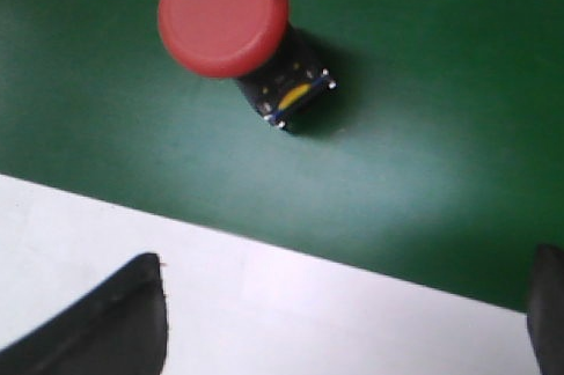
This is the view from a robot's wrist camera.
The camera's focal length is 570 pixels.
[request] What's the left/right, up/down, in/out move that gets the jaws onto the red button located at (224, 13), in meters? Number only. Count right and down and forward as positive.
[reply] [-0.037, -0.048, 0.063]
